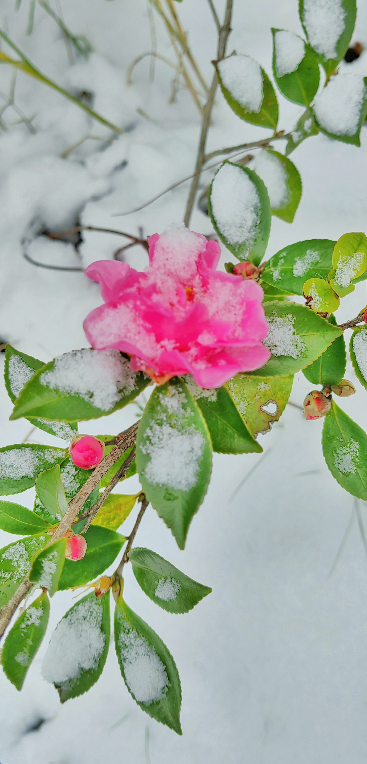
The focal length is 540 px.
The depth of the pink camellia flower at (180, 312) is 18.4 centimeters.
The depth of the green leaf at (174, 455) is 18.7 centimeters.
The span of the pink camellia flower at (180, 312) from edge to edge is 6.6 centimeters.
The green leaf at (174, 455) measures 2.6 centimeters across.
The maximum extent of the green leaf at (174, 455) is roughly 5.8 centimeters.
